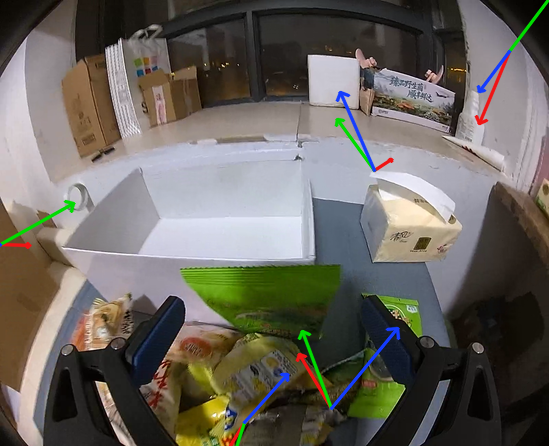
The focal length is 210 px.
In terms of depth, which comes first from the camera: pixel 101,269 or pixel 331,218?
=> Pixel 101,269.
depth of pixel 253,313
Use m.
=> About 0.120 metres.
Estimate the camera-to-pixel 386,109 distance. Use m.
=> About 0.464 metres.
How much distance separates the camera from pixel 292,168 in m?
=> About 0.292 metres.
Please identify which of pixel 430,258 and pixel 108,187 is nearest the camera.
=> Pixel 430,258.
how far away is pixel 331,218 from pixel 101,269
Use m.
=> About 0.336 metres.
